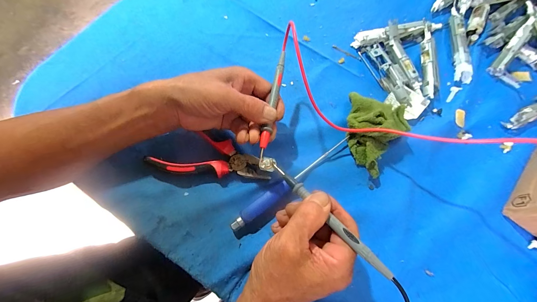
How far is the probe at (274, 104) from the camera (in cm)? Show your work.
Endpoints: (283, 50), (260, 161)
Physical size: about 13.6 cm
Apparent size = sqrt((283 - 260)^2 + (161 - 50)^2) = 113 px
Focal length: about 240 px
Distance = focal length * physical size / apparent size = 240 * 13.6 / 113 = 28.9 cm
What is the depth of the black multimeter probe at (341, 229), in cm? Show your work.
Endpoints: (274, 166), (392, 278)
Physical size: about 15.8 cm
Apparent size = sqrt((392 - 274)^2 + (278 - 166)^2) = 163 px
Distance = focal length * physical size / apparent size = 240 * 15.8 / 163 = 23.3 cm
